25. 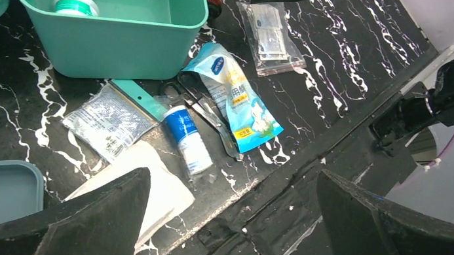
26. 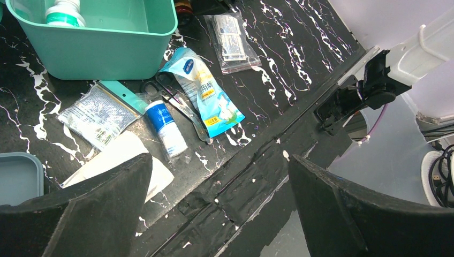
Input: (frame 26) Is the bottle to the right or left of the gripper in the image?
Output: left
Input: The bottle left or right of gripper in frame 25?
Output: left
